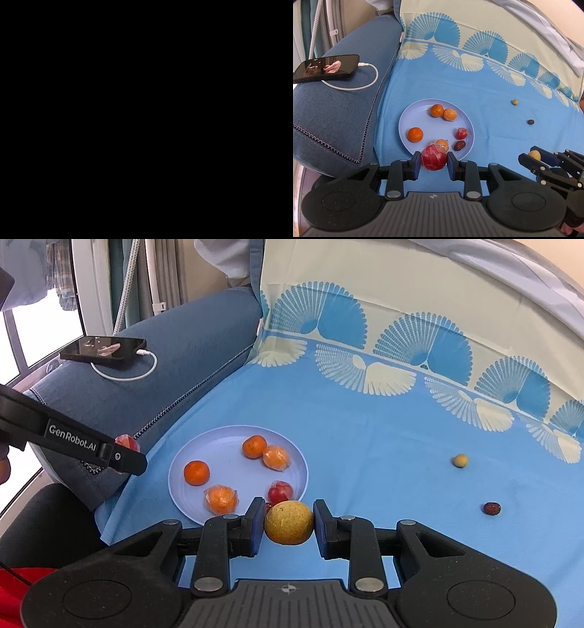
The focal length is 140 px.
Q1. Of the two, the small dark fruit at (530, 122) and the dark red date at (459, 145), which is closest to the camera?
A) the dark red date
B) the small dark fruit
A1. A

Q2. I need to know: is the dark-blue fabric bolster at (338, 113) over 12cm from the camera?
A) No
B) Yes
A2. B

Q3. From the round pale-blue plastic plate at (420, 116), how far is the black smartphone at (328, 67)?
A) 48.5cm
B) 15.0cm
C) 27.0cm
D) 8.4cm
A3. C

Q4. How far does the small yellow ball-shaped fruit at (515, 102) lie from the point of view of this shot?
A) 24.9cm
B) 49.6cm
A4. B

